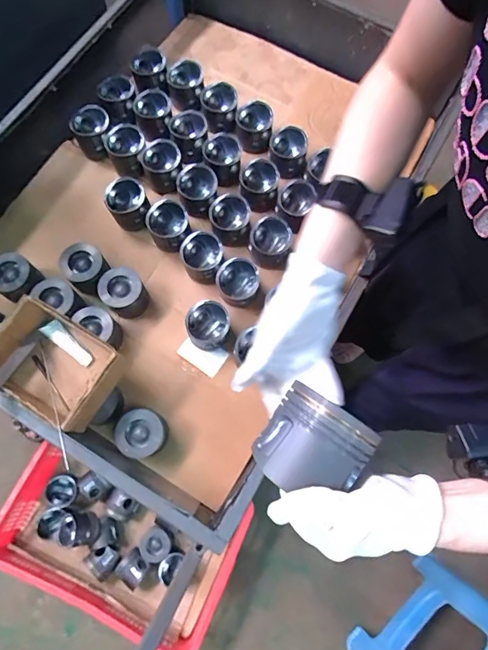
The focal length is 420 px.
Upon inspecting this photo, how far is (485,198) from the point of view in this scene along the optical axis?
291 mm

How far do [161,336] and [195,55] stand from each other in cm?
70.8

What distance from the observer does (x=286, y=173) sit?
0.93 metres

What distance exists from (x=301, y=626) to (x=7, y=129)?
1430mm

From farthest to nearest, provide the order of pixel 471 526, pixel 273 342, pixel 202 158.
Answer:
pixel 202 158, pixel 273 342, pixel 471 526

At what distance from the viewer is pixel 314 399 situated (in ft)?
1.11

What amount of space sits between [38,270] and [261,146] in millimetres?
558

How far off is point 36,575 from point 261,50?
4.799ft

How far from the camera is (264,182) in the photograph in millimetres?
896

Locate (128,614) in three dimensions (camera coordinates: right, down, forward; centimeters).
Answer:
(-29.1, 73.2, 105.1)

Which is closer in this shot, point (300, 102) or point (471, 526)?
point (471, 526)

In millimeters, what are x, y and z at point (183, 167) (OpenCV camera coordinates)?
(-130, -334, 881)

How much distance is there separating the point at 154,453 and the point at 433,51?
699 millimetres

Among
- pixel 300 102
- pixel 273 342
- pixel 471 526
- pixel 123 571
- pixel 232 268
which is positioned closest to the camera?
pixel 471 526

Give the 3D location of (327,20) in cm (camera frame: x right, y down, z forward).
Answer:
(18.8, -68.8, 93.8)

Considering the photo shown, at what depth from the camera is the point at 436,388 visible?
0.57m

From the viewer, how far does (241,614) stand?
1173 millimetres

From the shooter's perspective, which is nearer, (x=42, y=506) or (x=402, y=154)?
(x=402, y=154)

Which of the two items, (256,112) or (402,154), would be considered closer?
(402,154)

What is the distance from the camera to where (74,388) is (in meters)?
0.75

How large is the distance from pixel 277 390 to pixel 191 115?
0.74 metres

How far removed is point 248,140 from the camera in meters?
0.94

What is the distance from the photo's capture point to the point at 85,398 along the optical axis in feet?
2.17
